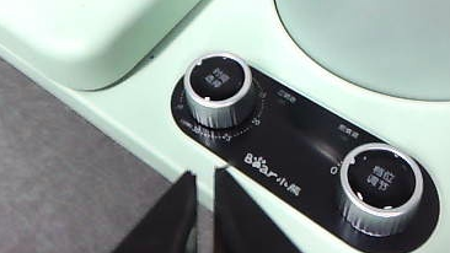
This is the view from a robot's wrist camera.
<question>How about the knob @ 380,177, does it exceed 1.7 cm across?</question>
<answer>Yes.</answer>
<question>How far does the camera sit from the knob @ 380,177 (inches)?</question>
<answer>9.0 in.</answer>
